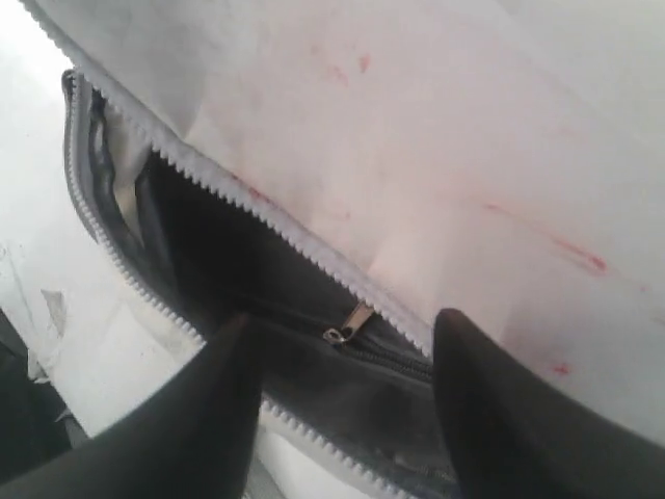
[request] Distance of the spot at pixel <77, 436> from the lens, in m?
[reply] About 0.347 m.
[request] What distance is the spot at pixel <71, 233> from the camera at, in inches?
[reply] 15.6 in, roughly.
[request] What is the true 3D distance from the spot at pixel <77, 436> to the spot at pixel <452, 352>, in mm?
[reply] Best guess: 334 mm.
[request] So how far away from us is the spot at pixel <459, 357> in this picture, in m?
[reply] 0.096 m, roughly.
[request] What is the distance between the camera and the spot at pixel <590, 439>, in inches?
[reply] Depth: 2.6 in.
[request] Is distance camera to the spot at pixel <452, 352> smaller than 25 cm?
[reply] Yes
